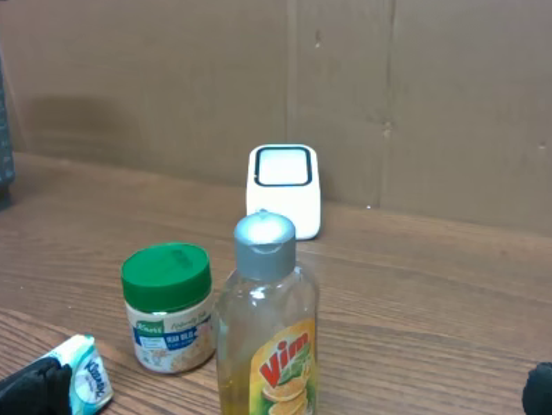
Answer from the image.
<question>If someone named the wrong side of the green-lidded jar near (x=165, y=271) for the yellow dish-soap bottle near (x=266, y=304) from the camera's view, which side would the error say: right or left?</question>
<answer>left</answer>
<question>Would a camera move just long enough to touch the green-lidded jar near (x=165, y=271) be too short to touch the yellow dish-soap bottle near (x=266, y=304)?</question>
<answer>no</answer>
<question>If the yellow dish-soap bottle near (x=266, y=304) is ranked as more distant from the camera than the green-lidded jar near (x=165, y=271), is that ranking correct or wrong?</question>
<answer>wrong</answer>
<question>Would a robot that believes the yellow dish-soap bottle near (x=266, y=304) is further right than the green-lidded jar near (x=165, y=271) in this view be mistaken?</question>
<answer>no</answer>
